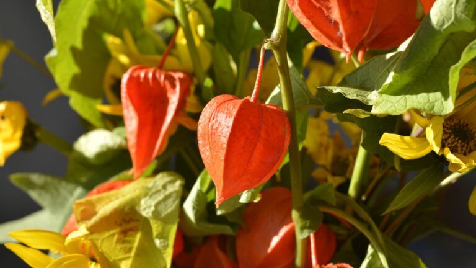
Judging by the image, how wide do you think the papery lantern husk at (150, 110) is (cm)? 3.0 cm.
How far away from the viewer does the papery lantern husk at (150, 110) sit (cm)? 48.9 cm.
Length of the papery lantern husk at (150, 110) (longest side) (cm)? 5.9 cm.
